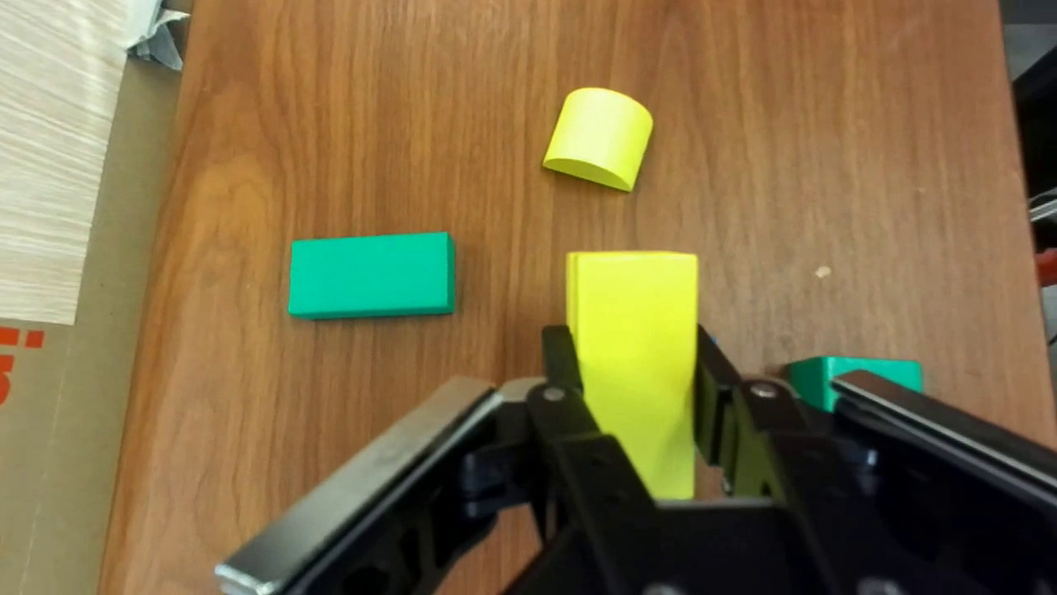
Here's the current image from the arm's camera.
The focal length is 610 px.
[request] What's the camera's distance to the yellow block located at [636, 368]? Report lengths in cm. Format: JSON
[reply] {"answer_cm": 15.2}
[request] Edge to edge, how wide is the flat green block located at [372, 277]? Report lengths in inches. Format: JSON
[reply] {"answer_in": 1.2}
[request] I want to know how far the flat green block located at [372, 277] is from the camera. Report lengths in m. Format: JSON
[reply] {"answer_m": 0.219}
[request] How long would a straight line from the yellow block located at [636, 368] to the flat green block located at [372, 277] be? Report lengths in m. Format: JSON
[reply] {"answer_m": 0.110}
